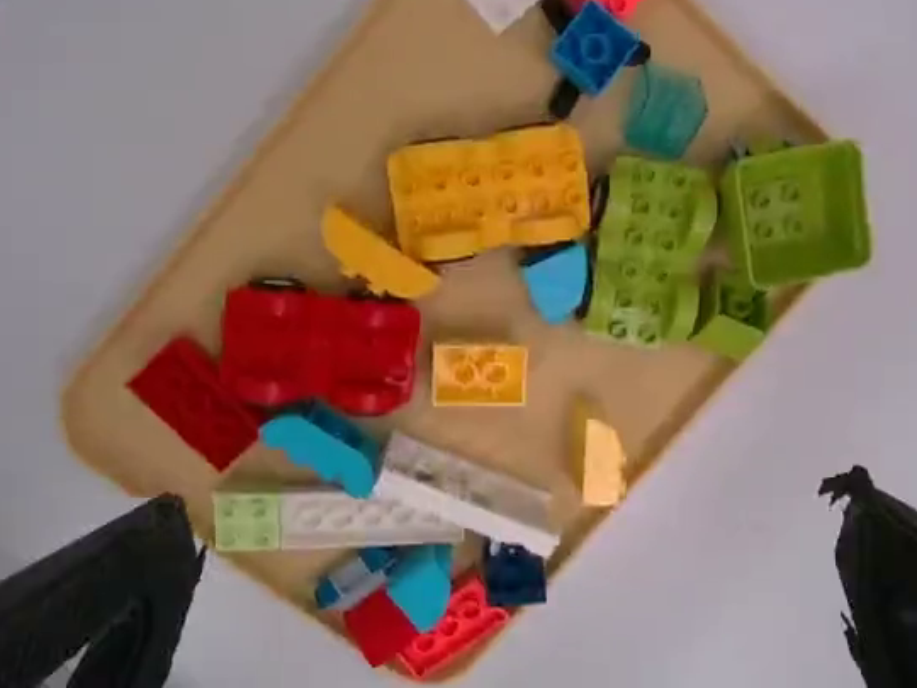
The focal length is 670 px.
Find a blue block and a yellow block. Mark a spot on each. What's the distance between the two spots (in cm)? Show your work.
Blue block: pixel (590, 51), depth ≈ 31.9 cm
Yellow block: pixel (367, 255), depth ≈ 31.4 cm
Gap across the image ≈ 14.4 cm
Depth gap = 31.9 - 31.4 = 0.5 cm
Straight-line distance = sqrt(gap across the image^2 + depth gap^2) = sqrt(14.4^2 + 0.5^2) = 14.4 cm
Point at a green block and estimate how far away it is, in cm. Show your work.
Location: (793, 203)
Edge pixels: (725, 227), (864, 203)
Apparent size = sqrt((864 - 725)^2 + (227 - 203)^2) = 141 px
Real size ≈ 6.9 cm
Depth = focal length * real size / apparent size = 670 * 6.9 / 141 = 32.8 cm
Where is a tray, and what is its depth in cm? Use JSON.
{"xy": [420, 72], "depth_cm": 33.3}
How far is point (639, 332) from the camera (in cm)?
34.4
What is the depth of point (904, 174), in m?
0.371
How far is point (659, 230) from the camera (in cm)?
33.5
